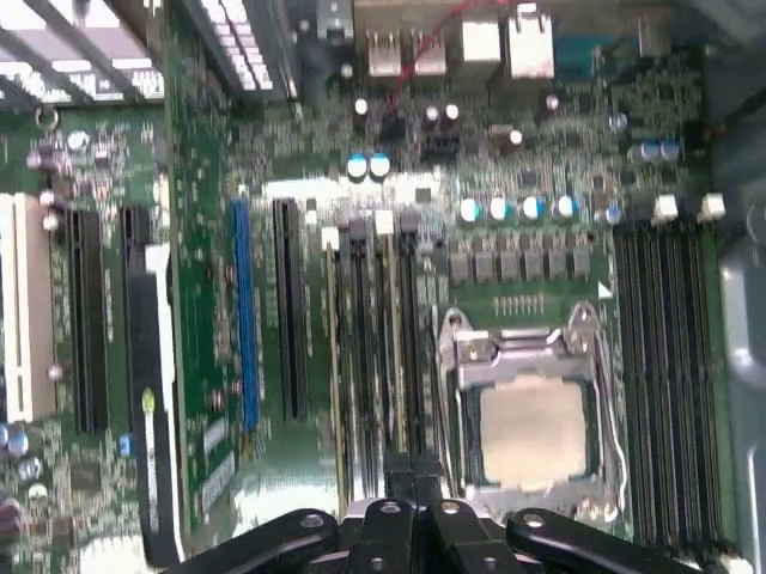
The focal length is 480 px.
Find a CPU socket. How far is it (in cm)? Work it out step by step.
Pixel: (528, 400)
Opposite edges: (449, 419), (614, 411)
Apparent size = sqrt((614 - 449)**2 + (419 - 411)**2) = 165 px
Physical size ~ 7.0 cm
Depth = focal length * physical size / apparent size = 480 * 7.0 / 165 = 20.4 cm
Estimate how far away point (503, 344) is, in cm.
19.6
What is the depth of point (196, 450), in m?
0.131
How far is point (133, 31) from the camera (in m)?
0.141
